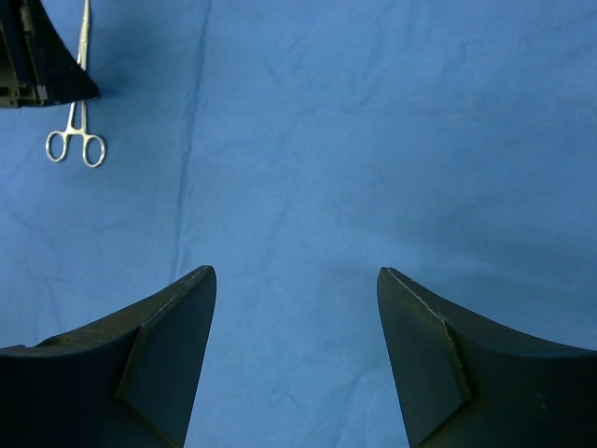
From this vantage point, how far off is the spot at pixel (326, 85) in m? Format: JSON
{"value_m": 0.283}

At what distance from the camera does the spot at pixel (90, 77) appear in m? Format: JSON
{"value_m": 0.333}

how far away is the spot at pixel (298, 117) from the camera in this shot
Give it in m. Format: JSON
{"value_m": 0.292}

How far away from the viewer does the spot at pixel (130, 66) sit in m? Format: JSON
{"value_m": 0.337}

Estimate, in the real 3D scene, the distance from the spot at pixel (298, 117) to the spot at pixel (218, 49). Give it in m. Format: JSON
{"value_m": 0.094}

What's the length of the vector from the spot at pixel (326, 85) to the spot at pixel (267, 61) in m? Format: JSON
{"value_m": 0.054}

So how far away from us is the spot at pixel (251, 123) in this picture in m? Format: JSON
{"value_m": 0.304}

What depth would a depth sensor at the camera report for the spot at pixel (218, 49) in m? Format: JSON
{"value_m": 0.309}

